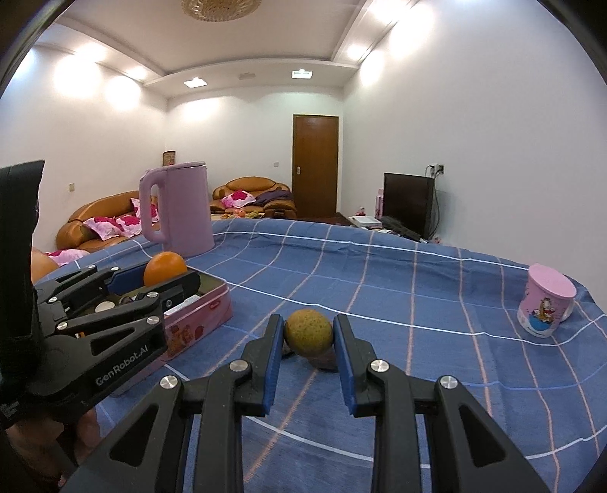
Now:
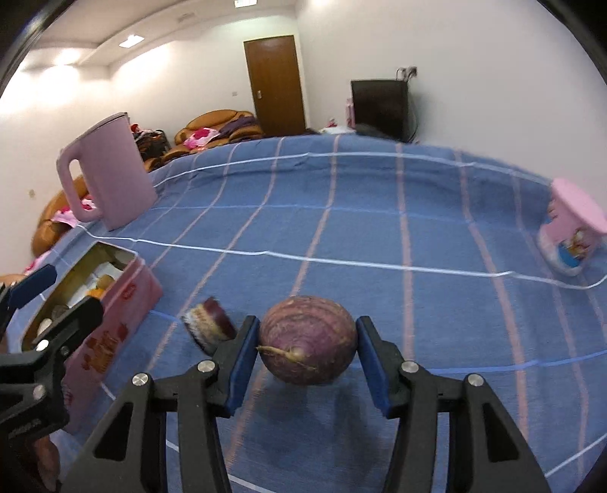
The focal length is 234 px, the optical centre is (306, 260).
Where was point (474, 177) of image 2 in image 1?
[468, 269]
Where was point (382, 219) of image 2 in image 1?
[398, 296]
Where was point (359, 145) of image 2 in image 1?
[388, 240]
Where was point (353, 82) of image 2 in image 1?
[386, 174]
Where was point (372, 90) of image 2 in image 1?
[402, 184]
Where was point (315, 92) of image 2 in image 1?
[349, 178]
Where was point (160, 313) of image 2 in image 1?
[233, 327]
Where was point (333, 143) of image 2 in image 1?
[369, 237]
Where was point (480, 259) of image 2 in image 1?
[465, 324]
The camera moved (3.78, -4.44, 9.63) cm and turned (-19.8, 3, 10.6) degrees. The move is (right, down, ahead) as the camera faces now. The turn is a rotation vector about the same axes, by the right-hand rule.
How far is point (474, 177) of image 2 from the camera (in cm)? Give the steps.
In image 1: (468, 269)
Lens distortion: too large to triangulate
Depth by eye ≈ 23.5 cm
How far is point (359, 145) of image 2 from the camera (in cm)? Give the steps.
In image 1: (388, 240)
Lens distortion: too large to triangulate
Depth by eye ≈ 29.1 cm
